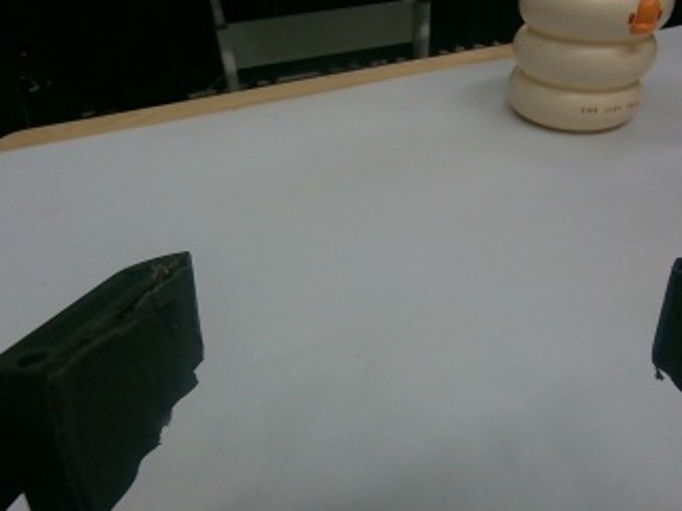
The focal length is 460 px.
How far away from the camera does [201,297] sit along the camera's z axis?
22.8cm

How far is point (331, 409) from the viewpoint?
6.87 inches

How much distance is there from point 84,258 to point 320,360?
0.490ft

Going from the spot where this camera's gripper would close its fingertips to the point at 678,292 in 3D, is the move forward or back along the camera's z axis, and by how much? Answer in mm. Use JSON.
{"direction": "back", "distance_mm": 34}

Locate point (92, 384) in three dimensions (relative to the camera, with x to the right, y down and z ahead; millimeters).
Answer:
(-33, 17, 65)

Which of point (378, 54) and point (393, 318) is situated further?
point (378, 54)

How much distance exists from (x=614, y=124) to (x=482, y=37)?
2175mm

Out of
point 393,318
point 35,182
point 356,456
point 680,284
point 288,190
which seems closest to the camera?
point 680,284

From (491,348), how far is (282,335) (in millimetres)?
90

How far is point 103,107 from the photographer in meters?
1.594

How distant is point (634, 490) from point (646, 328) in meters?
0.077

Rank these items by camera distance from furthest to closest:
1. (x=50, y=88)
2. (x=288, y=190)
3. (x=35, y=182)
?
(x=50, y=88) → (x=35, y=182) → (x=288, y=190)

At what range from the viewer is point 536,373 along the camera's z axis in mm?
178

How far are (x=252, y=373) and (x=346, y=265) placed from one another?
0.243 ft

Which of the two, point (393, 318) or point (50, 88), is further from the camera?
point (50, 88)

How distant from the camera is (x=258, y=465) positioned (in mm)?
161

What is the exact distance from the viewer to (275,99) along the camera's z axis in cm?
43.4

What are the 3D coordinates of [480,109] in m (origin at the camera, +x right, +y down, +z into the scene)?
(0.117, -0.122, 0.377)

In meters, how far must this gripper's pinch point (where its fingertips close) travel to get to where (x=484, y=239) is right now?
0.147

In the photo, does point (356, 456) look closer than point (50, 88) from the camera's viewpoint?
Yes

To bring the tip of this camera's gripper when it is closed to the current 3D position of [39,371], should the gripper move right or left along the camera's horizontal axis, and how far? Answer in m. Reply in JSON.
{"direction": "left", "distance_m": 0.057}

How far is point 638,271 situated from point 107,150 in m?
0.362

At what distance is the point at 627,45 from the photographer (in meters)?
0.290

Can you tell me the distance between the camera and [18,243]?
0.896 feet

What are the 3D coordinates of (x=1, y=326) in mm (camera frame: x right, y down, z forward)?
(-154, 32, 223)

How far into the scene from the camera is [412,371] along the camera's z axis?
0.605 feet

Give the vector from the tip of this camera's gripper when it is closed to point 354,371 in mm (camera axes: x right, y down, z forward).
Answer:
(-15, 40, 76)
